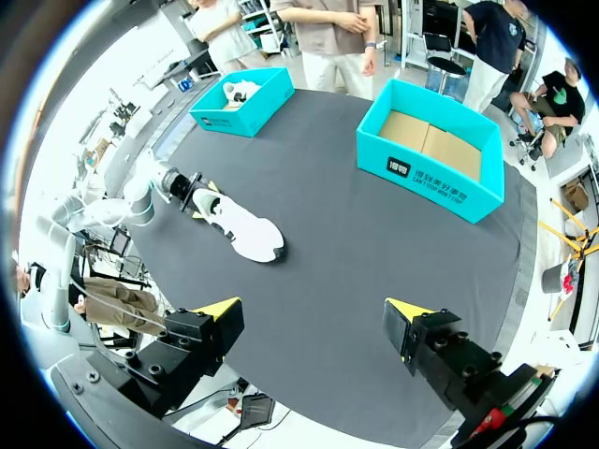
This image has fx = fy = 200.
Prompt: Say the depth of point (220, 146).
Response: 26.4 inches

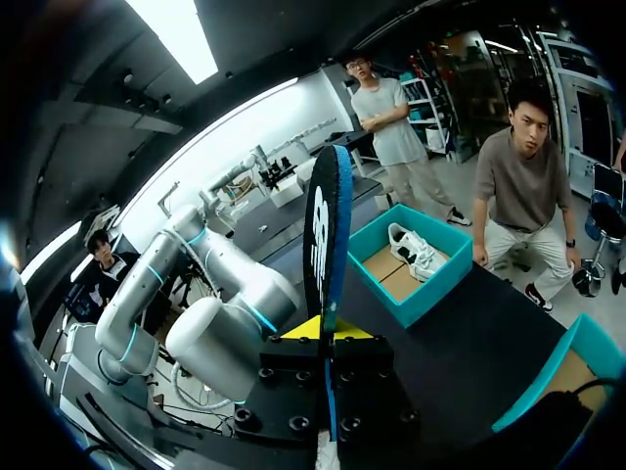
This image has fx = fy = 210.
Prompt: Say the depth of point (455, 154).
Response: 100.7 inches

